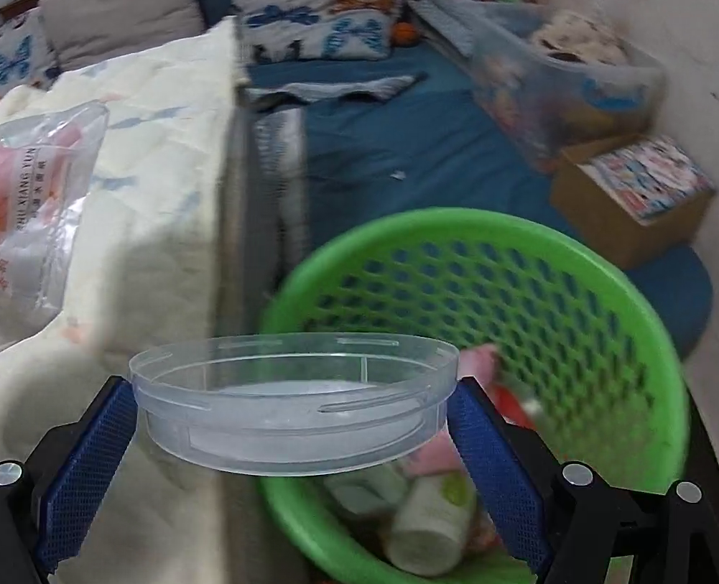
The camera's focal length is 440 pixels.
### In this picture, how far from the camera is the point at <283, 187> in millimeters? A rough figure will do. Return JSON.
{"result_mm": 812}

### Please verify whether the lens is less than 600 mm from the point at <439, 534>. Return JSON.
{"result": true}

### How far is the point at <108, 20> to the point at <283, 187> in millimeters? A rough figure will do. Return JSON.
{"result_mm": 1092}

### Order the point at <117, 188> and the point at <120, 15> by distance to the camera: which is closest? Return JSON.
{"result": "point at <117, 188>"}

### Please estimate how far the point at <1, 50> lies from the point at <439, 534>. (in millimeters) A rough figure will do. Return JSON.
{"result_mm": 1960}

### Quick one: depth of the point at <1, 50> in millimeters? A rough figure will do. Return JSON.
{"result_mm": 1090}

### Please give distance of the point at <117, 188> from the point at <120, 15>. (in millimeters) A rough figure will do. Return JSON.
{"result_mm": 1367}

